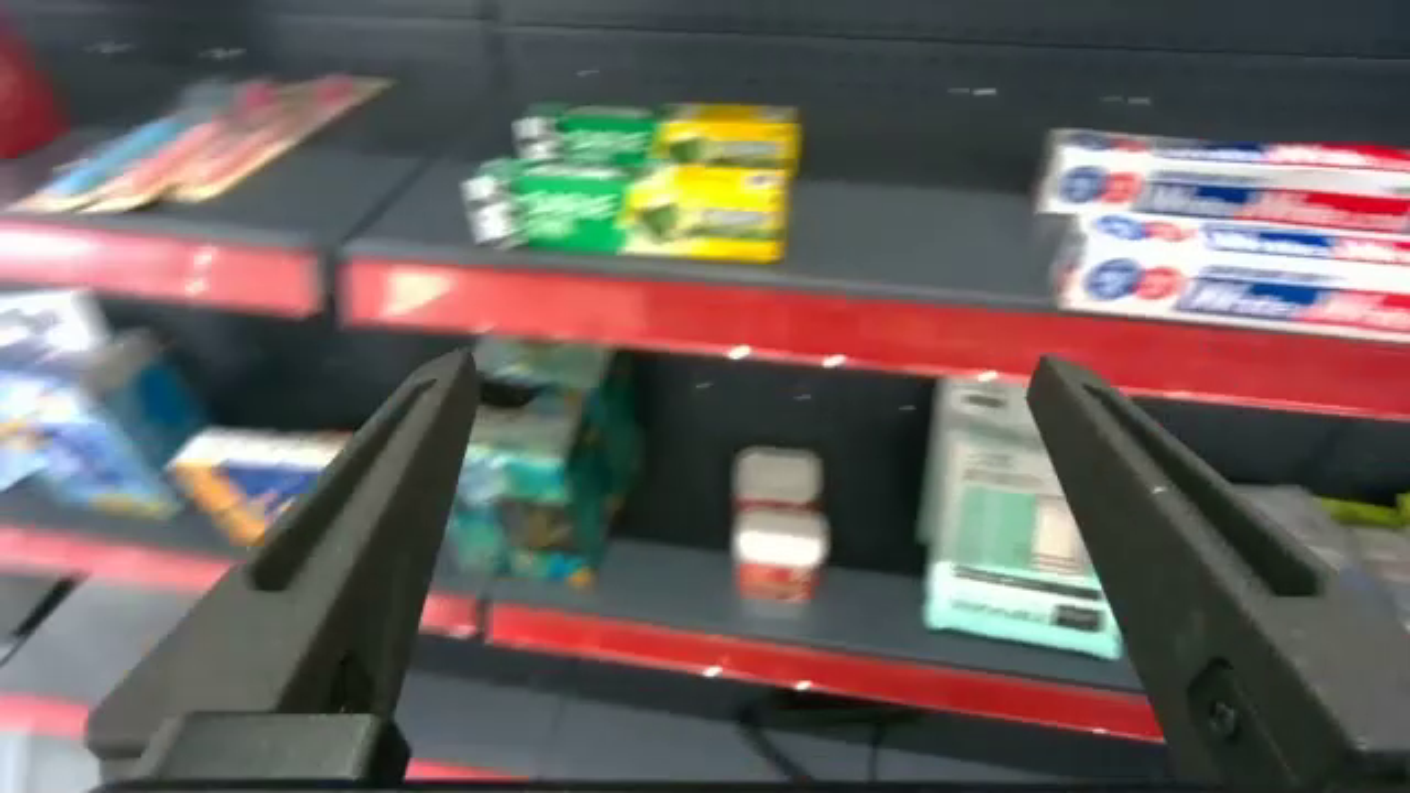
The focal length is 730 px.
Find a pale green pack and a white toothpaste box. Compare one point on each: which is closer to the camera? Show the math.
Pale green pack: at (1010, 580), depth: about 66.4 cm
White toothpaste box: at (1148, 265), depth: about 36.3 cm
Comparison: 36.3 < 66.4
Closer to the camera: white toothpaste box
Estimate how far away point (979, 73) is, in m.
0.581
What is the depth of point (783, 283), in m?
0.412
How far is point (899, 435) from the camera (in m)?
0.784
